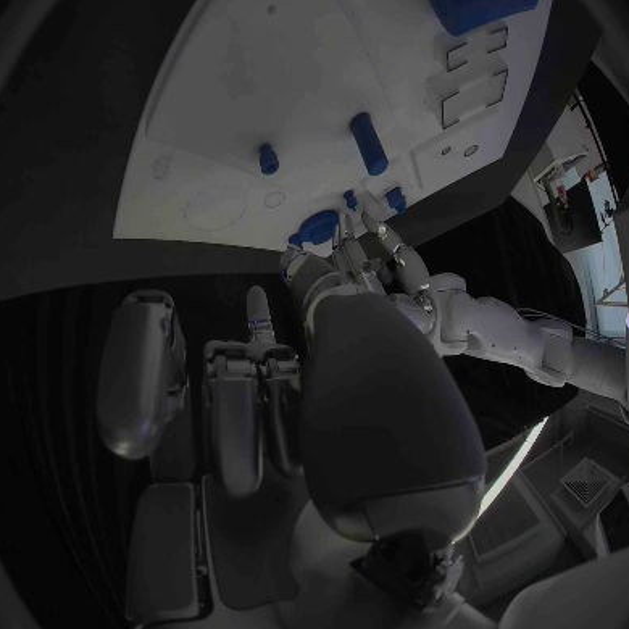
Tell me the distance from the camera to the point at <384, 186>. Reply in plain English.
Roughly 0.261 meters from the viewpoint.
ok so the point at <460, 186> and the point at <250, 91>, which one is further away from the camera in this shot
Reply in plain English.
The farther one is the point at <460, 186>.
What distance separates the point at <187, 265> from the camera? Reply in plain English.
About 0.265 meters from the camera.
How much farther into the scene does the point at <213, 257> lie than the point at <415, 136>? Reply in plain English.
Something like 0.094 meters.
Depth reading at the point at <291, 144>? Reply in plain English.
I'd estimate 0.137 meters.
